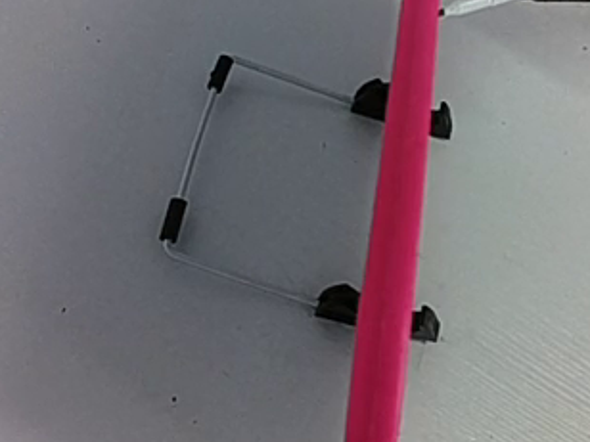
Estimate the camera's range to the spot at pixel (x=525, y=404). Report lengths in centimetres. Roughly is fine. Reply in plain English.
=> The camera is separated from the spot at pixel (x=525, y=404) by 38 cm.
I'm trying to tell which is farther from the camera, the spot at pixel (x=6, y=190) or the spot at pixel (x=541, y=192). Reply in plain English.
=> From the camera's viewpoint, the farther of the spot at pixel (x=6, y=190) and the spot at pixel (x=541, y=192) is the spot at pixel (x=541, y=192).
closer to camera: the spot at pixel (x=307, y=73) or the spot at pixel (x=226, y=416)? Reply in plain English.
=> Depth-wise, of the spot at pixel (x=307, y=73) and the spot at pixel (x=226, y=416), the nearer is the spot at pixel (x=226, y=416).
